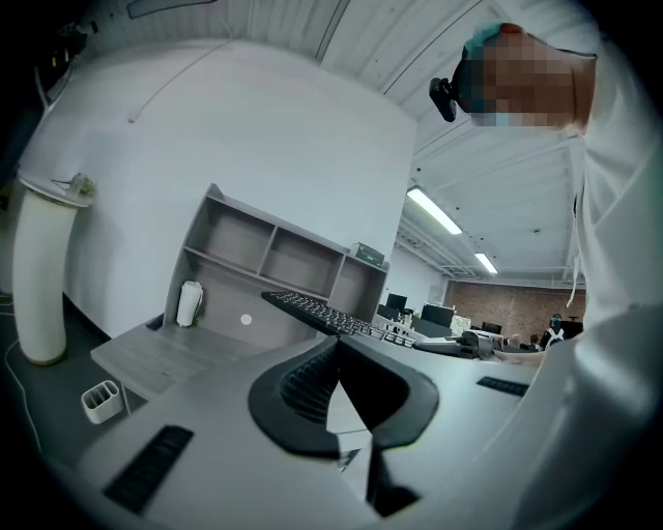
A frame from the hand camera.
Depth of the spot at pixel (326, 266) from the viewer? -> Its depth is about 81.0 cm.
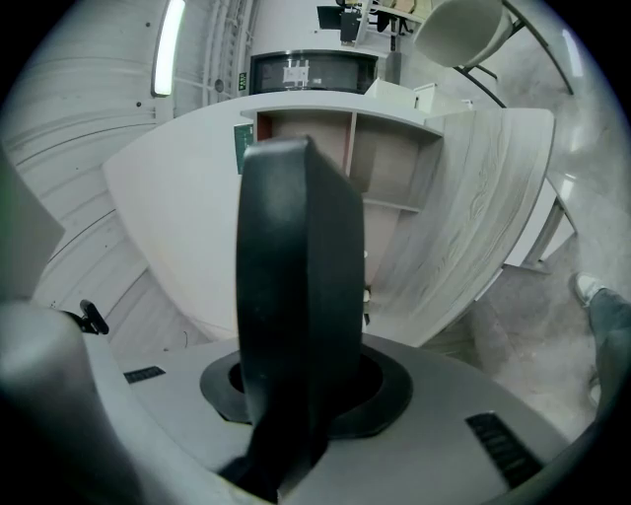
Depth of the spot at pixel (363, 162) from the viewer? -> Its depth is about 50.0 cm.
